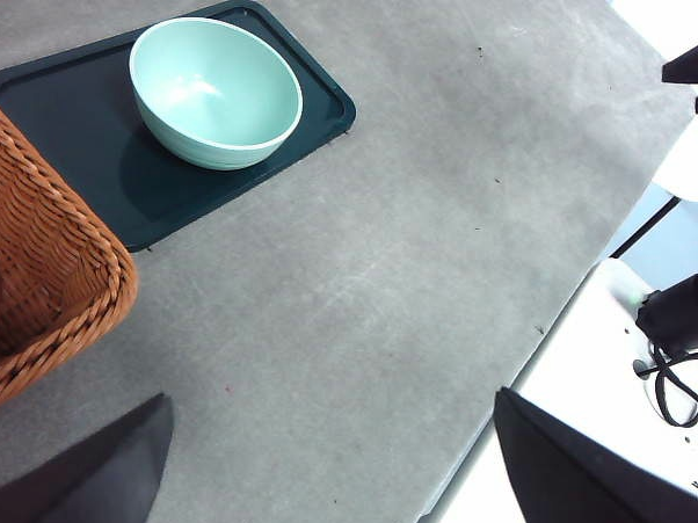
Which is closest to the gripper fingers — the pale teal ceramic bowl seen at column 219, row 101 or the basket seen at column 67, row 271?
The basket
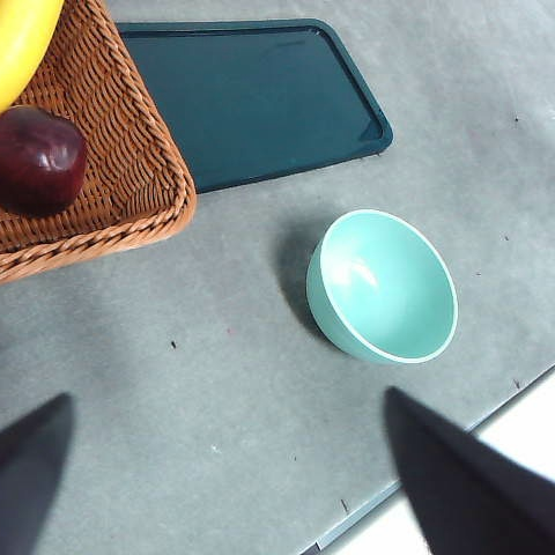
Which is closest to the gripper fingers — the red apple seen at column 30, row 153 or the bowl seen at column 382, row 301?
The red apple
